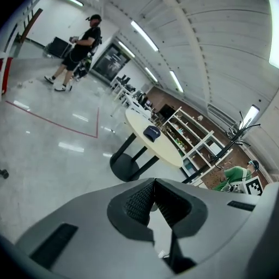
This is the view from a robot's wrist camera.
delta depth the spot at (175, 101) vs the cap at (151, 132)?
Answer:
13 feet
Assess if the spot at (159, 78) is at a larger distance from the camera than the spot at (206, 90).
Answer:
Yep
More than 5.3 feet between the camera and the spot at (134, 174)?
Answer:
Nope
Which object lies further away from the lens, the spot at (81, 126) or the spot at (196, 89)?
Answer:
The spot at (196, 89)
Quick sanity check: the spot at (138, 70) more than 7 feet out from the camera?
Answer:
Yep
